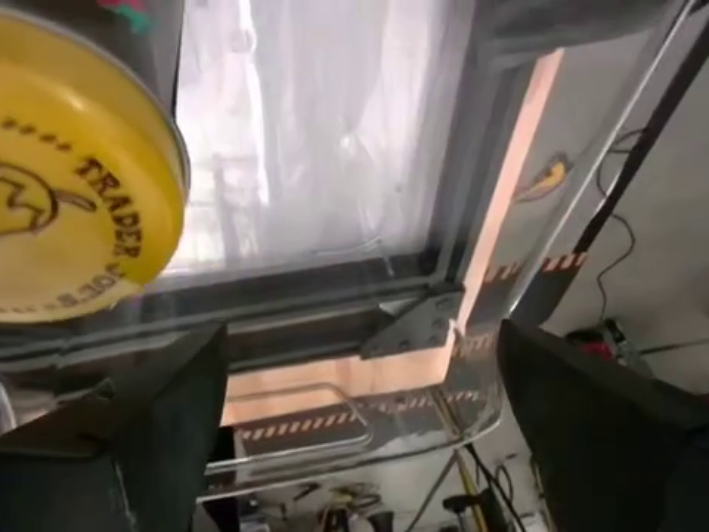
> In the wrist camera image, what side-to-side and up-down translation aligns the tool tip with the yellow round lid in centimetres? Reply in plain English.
5.6 centimeters left and 4.6 centimeters up, roughly.
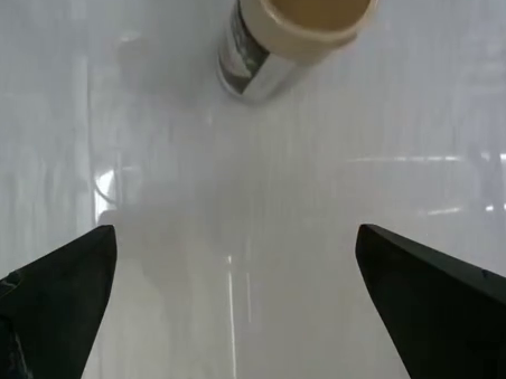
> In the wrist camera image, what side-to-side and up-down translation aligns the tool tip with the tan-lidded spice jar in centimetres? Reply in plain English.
2.6 centimeters right and 6.7 centimeters up, roughly.
